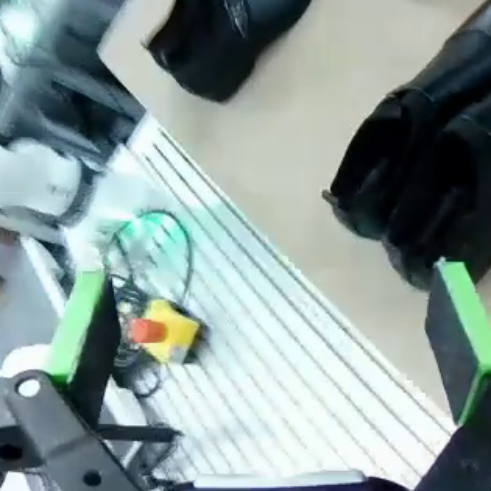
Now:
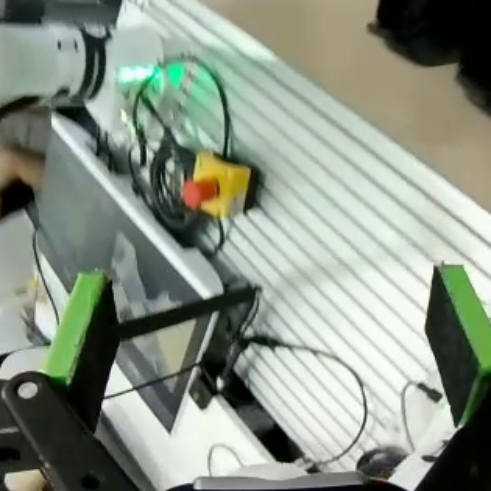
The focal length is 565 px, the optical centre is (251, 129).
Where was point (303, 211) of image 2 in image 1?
[238, 372]
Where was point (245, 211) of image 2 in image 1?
[184, 364]
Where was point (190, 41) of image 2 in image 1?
[173, 198]
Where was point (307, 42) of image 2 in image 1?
[274, 211]
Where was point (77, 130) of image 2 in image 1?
[46, 255]
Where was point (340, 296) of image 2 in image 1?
[256, 457]
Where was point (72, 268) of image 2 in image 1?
hidden
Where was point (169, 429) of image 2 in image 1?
out of view
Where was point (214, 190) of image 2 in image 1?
[161, 333]
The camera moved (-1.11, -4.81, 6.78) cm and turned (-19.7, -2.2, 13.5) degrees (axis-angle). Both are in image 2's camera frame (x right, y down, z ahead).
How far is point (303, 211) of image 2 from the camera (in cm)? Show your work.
Match in image 1: (238, 372)
Lens distortion: too large to triangulate
Depth ≈ 74.7 cm
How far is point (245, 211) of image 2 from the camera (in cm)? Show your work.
Match in image 1: (184, 364)
Lens distortion: too large to triangulate
Depth ≈ 82.1 cm
